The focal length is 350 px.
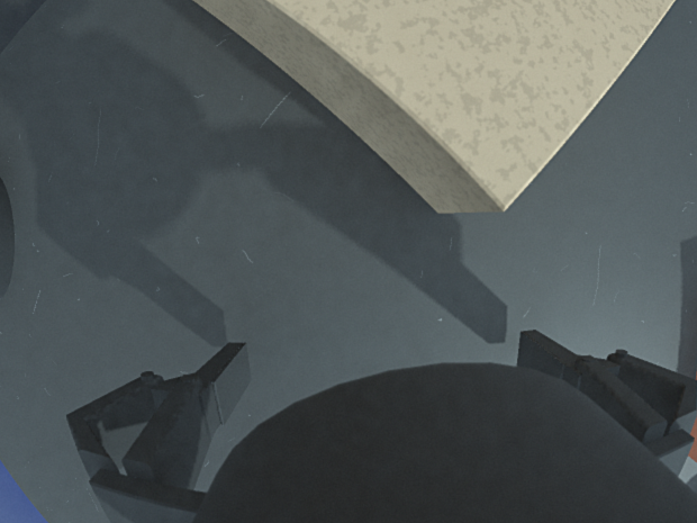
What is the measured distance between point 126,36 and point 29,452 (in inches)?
11.82

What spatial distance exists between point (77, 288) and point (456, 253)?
18.5cm

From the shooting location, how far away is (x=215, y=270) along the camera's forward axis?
0.460 feet

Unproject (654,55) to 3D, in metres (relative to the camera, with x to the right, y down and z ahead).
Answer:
(0.167, -0.114, 0.116)

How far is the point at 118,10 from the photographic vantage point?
0.125 m

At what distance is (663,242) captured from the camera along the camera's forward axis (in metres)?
0.130

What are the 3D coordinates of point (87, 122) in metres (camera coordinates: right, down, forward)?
(-0.132, -0.070, 0.134)

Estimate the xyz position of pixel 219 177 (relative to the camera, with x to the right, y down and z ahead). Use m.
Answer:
(-0.053, -0.034, 0.135)

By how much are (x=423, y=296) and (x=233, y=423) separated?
0.106 m

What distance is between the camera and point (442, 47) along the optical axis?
0.063 meters

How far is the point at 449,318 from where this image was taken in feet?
0.456

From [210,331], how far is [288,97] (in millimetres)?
104

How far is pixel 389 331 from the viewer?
14.0 centimetres

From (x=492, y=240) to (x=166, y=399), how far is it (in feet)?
0.419

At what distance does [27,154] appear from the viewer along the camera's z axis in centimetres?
13.7

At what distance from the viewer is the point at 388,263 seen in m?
0.137

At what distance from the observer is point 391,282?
0.452 ft

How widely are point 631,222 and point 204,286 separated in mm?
199
